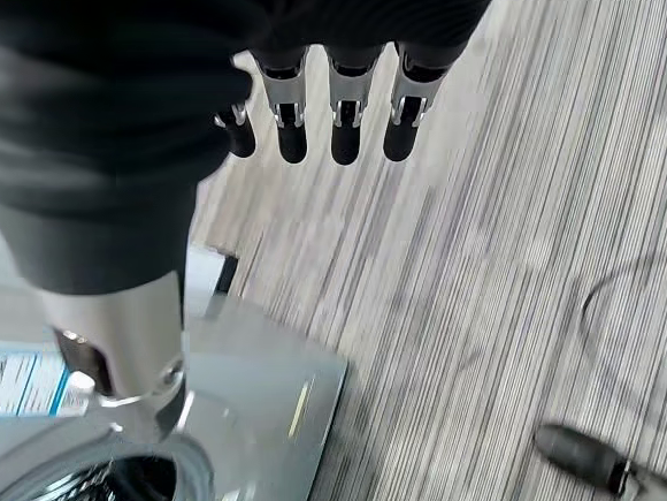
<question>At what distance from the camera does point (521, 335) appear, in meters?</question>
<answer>About 0.632 meters.</answer>
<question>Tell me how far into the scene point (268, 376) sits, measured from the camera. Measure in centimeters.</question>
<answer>About 58.9 centimeters.</answer>
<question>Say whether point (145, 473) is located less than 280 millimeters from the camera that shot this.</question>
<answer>Nope.</answer>
